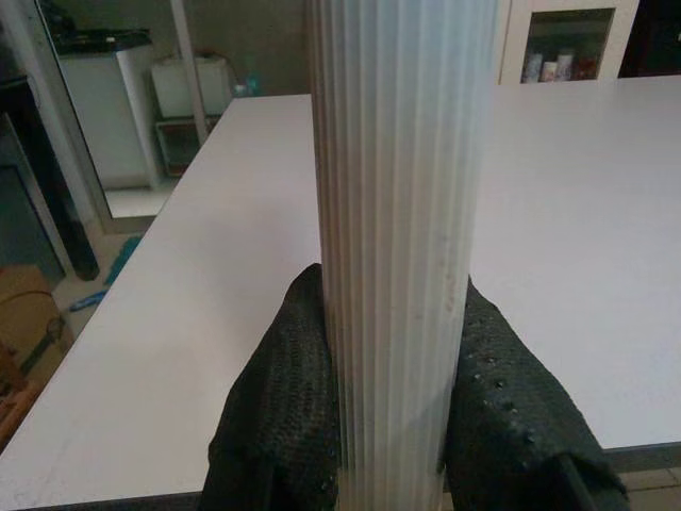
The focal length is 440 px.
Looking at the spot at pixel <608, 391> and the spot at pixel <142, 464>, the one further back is the spot at pixel <608, 391>.
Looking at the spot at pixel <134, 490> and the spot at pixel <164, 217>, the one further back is the spot at pixel <164, 217>.
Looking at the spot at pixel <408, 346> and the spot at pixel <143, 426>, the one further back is the spot at pixel <143, 426>.
